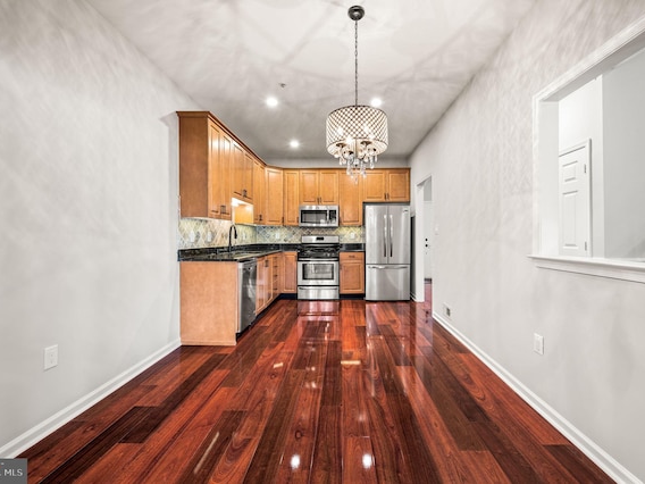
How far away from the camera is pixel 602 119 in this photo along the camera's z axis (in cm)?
302

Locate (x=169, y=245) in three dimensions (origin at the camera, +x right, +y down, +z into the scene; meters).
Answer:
(-1.47, 0.04, 3.10)

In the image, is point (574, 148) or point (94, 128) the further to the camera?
point (574, 148)

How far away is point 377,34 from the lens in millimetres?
2468

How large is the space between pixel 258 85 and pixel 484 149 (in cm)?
222

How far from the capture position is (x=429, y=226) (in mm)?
8571

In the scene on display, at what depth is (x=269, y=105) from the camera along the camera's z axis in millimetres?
3740

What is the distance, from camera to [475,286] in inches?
123

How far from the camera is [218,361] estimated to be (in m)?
2.84

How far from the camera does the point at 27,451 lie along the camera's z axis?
1610 mm

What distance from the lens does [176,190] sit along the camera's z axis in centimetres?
321

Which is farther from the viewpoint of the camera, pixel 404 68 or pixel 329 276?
pixel 329 276

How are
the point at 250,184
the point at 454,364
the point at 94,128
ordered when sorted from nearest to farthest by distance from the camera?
the point at 94,128 < the point at 454,364 < the point at 250,184

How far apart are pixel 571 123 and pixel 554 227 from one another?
2.01 metres

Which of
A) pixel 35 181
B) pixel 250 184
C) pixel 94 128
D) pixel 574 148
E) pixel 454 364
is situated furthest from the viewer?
pixel 250 184

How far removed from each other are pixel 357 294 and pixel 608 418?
14.4ft

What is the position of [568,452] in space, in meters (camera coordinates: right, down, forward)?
(1.21, 1.04, 1.67)

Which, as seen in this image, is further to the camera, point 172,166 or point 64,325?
point 172,166

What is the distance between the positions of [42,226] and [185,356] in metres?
1.70

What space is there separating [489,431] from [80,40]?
338 centimetres

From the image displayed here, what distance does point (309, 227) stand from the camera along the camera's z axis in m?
6.39

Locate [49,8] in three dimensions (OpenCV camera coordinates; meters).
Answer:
(-1.56, -1.33, 1.82)

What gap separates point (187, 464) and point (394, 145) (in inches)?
199
